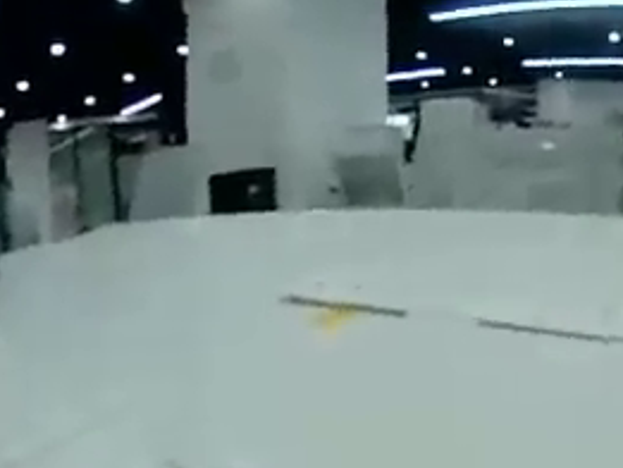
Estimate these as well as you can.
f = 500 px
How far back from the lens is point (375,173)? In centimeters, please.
Approximately 268 cm.
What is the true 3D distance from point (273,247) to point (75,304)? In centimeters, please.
They're about 26 cm apart.
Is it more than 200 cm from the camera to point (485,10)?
Yes.
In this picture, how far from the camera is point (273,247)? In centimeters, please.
Looks like 64 cm.
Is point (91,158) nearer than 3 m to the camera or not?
No.
